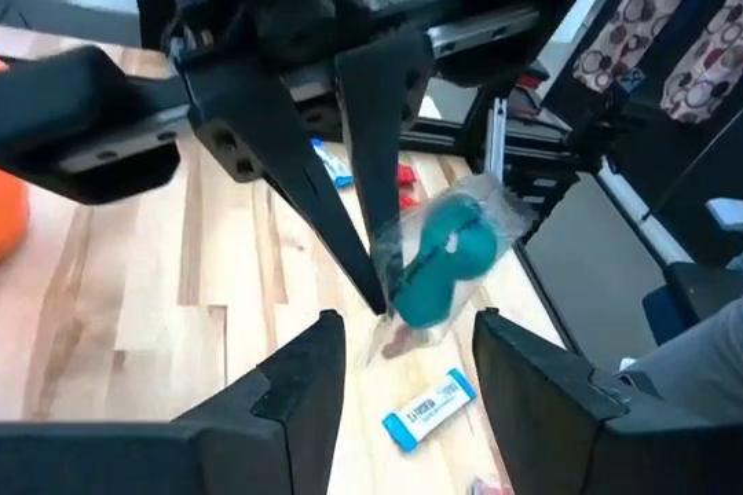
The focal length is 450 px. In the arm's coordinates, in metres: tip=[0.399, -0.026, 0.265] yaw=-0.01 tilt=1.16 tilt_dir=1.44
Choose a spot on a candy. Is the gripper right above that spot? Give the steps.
Candy: at (443, 268)
Spot straight below the gripper: below the image
Gap right in the image ~ 0.010 m
Gap up in the image ~ 0.021 m
Image right, in the arm's axes = (cos(yaw), sin(yaw)) = (cos(-0.01), sin(-0.01)) = (1.000, -0.010)
Image up, in the arm's axes = (-sin(yaw), cos(yaw)) = (0.010, 1.000)
Move = gap right * image right + gap up * image up = 0.010 * (1.000, -0.010) + 0.021 * (0.010, 1.000) = (0.010, 0.021) m
Goal = tip + move = (0.399, -0.026) + (0.010, 0.021) = (0.409, -0.005) m
Length of the move = sqrt(0.010**2 + 0.021**2) = 0.023 m
Lined up (within 0.02 m)? 0.023 >= 0.02, so no
